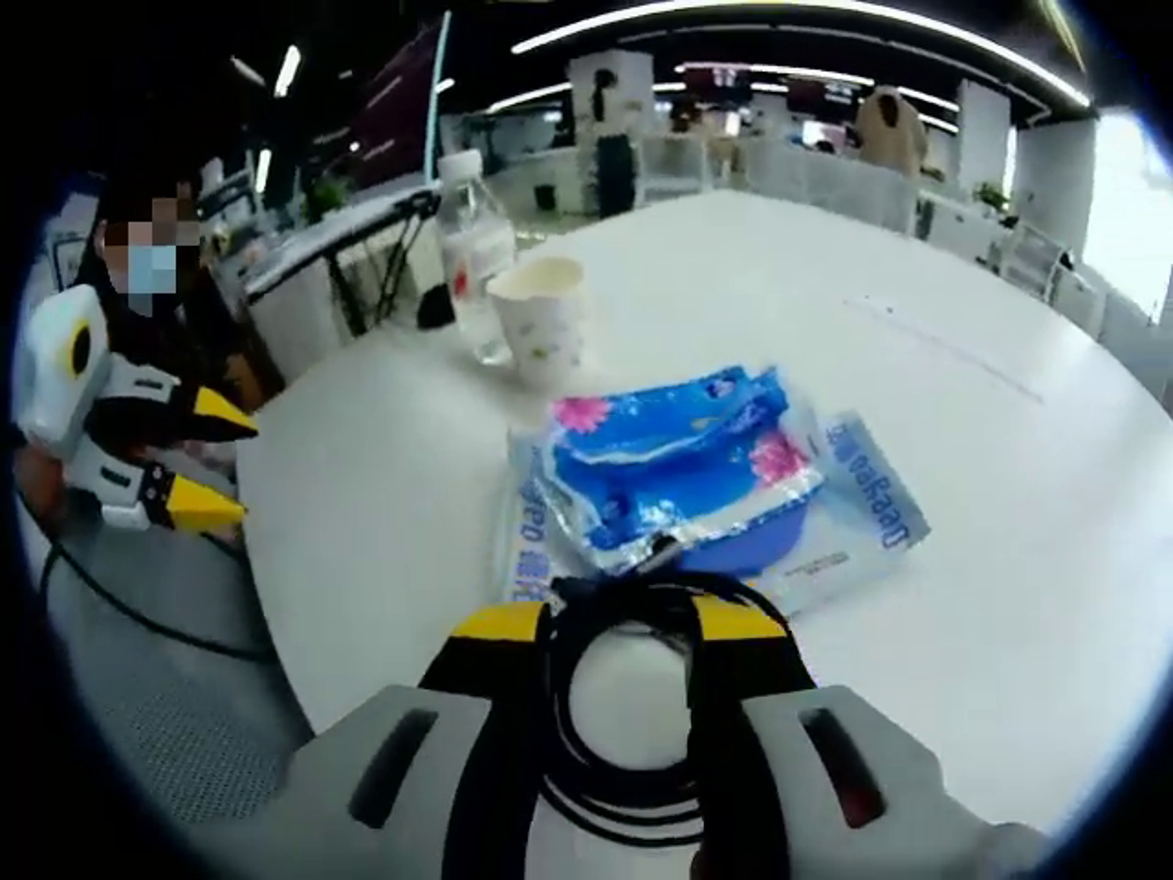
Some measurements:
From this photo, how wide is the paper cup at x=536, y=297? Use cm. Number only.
5.4
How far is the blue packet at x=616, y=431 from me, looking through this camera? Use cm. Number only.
21.4
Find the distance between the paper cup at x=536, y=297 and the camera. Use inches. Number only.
8.7
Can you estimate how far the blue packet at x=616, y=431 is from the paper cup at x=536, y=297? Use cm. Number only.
9.3
